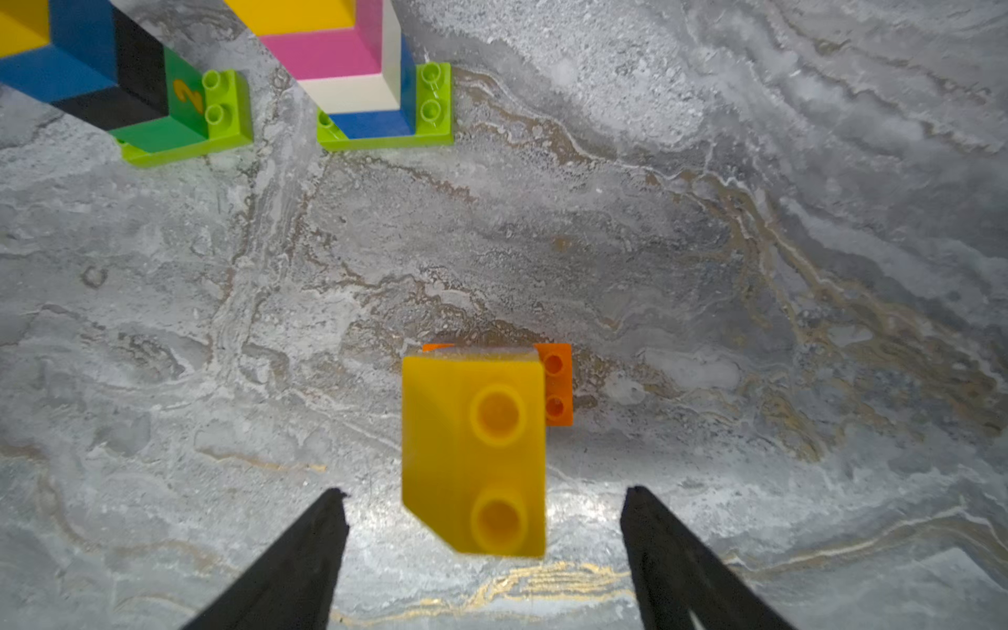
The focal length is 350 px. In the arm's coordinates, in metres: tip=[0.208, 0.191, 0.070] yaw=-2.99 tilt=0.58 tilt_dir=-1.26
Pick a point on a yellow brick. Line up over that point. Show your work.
Yellow brick: at (302, 22)
Spot straight below the gripper: (504, 448)
Gap right in the image ≈ -0.054 m
Gap up in the image ≈ 0.126 m
Image right, in the arm's axes = (cos(yaw), sin(yaw)) = (cos(-2.99), sin(-2.99)) = (-0.989, -0.151)
Image up, in the arm's axes = (-sin(yaw), cos(yaw)) = (0.151, -0.989)
Move = gap right * image right + gap up * image up = -0.054 * (-0.989, -0.151) + 0.126 * (0.151, -0.989) = (0.072, -0.116) m
Goal = tip + move = (0.208, 0.191) + (0.072, -0.116) = (0.280, 0.075) m
Distance to move = sqrt(0.072^2 + (-0.116)^2) = 0.137 m
Lined up already (within 0.02 m)? 0.137 >= 0.02, so no
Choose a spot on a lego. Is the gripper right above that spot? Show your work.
Lego: at (474, 397)
Spot straight below the gripper: (504, 448)
Gap right in the image ≈ 0.001 m
Gap up in the image ≈ 0.032 m
Image right, in the arm's axes = (cos(yaw), sin(yaw)) = (cos(-2.99), sin(-2.99)) = (-0.989, -0.151)
Image up, in the arm's axes = (-sin(yaw), cos(yaw)) = (0.151, -0.989)
Move = gap right * image right + gap up * image up = 0.001 * (-0.989, -0.151) + 0.032 * (0.151, -0.989) = (0.004, -0.032) m
Goal = tip + move = (0.208, 0.191) + (0.004, -0.032) = (0.212, 0.159) m
Distance to move = sqrt(0.004^2 + (-0.032)^2) = 0.032 m
Lined up (within 0.02 m)? 0.032 >= 0.02, so no
